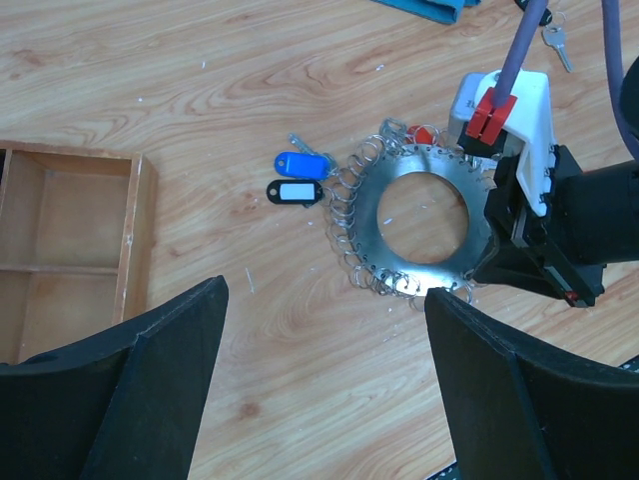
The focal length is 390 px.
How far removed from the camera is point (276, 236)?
0.337 m

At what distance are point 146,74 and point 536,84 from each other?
0.312 metres

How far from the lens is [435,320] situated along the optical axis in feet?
0.434

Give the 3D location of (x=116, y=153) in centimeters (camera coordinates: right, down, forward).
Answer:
(-15.3, -6.6, 28.2)

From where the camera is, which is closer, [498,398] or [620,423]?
[620,423]

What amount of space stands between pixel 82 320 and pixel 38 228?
8.1 centimetres

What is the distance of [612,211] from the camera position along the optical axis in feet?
0.679

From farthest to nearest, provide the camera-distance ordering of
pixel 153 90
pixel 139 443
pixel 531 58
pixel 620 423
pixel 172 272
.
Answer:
pixel 531 58 > pixel 153 90 > pixel 172 272 > pixel 139 443 > pixel 620 423

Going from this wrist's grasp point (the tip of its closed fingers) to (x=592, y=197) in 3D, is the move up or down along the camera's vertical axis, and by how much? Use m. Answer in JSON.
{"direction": "up", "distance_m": 0.044}

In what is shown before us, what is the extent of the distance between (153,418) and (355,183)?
0.287 m

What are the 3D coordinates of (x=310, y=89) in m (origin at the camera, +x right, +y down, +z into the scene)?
(-0.015, -0.143, 0.362)

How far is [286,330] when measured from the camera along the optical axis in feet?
1.069

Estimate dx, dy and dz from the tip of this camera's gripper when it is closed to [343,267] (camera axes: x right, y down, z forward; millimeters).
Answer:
(17, 2, 191)

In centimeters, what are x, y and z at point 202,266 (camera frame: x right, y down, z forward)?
(-10.3, 1.9, 32.4)

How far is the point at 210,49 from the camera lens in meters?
0.355

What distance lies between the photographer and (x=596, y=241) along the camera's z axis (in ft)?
0.711

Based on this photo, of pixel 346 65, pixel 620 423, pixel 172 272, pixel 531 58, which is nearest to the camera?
pixel 620 423

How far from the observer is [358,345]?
332 millimetres

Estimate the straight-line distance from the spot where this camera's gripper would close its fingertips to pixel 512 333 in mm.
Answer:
71

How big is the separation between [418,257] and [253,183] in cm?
16.1

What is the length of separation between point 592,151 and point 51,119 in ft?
1.676

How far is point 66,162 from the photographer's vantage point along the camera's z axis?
295mm

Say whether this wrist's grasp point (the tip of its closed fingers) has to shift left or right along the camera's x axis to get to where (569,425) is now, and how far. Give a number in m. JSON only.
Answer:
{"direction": "right", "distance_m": 0.039}

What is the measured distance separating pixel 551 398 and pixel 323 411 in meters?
0.281

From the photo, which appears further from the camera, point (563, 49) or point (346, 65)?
point (563, 49)

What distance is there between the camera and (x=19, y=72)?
32.8 cm

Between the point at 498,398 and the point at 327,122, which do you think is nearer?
the point at 498,398
